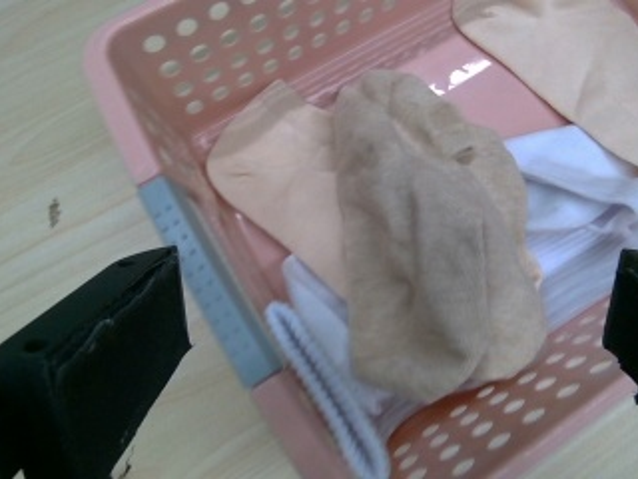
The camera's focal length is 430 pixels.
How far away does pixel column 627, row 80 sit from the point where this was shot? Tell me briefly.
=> About 9.2 inches from the camera.
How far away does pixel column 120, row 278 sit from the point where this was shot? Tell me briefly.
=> About 3.1 inches from the camera.
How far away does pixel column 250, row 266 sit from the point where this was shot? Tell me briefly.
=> About 8.2 inches from the camera.
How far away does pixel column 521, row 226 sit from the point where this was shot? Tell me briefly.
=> About 7.6 inches from the camera.
